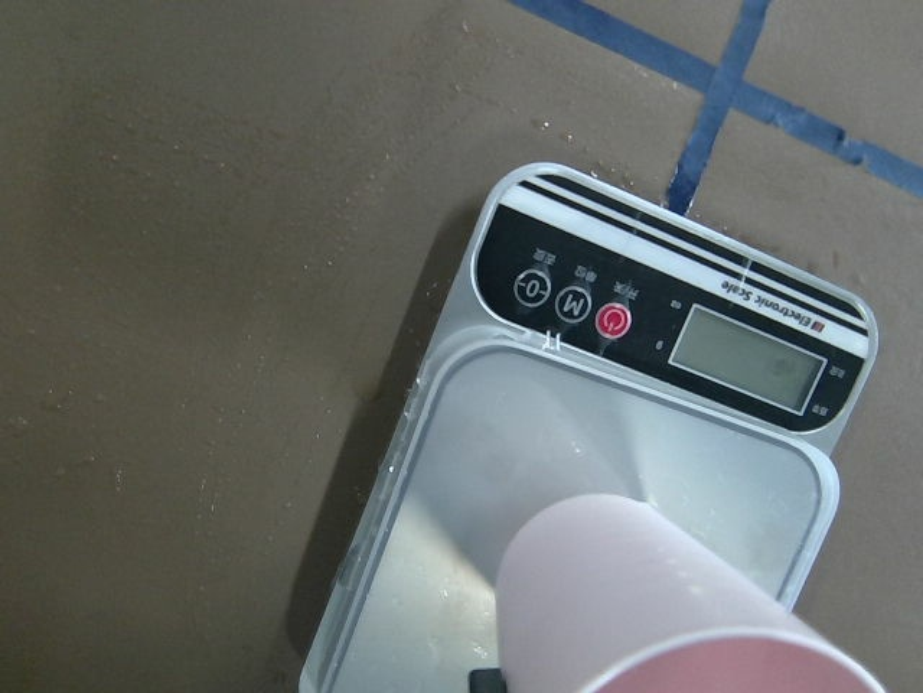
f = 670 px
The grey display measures 2.1 cm across.
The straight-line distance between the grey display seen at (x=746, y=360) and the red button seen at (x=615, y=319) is 4.9 cm.
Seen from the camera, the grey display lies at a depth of 22.7 cm.
